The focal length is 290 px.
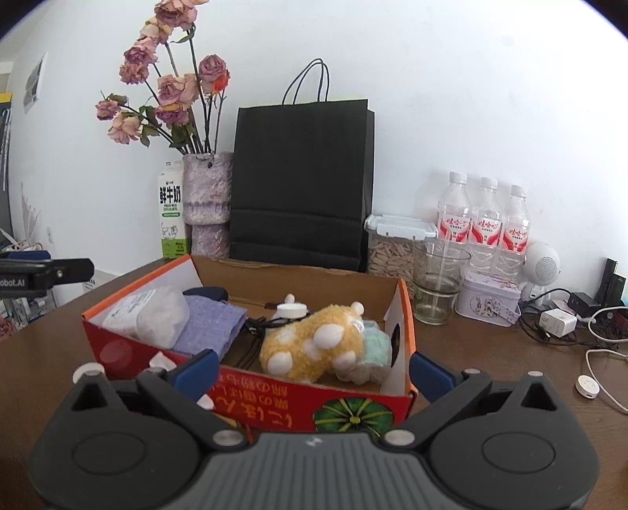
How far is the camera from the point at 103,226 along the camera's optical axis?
0.879m

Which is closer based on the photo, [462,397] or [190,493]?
[190,493]

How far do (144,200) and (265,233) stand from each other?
518 mm

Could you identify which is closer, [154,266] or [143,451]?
[143,451]

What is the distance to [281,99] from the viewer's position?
1.741 feet

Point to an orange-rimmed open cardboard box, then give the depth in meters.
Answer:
(353, 404), 0.187 meters

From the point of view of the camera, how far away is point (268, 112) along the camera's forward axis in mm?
456

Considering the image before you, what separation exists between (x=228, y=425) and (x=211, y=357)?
62 mm

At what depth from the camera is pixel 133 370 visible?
23.8 cm

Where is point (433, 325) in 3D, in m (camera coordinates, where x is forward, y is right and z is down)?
(0.408, 0.176, 0.061)

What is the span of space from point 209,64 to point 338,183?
0.317 metres

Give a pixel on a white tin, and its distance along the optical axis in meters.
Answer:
(488, 304), 0.408 meters

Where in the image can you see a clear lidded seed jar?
(392,251)

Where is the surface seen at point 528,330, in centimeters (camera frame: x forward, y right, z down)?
(38.7, 35.6, 7.7)

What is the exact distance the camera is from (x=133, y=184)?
755mm

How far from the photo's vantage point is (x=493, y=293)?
399 mm

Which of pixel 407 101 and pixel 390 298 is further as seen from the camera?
pixel 407 101

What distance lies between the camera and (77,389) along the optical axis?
61 millimetres

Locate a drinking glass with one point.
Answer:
[437,291]

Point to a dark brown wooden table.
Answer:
(47, 352)

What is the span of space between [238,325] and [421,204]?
415mm

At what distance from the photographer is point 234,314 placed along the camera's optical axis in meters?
0.304
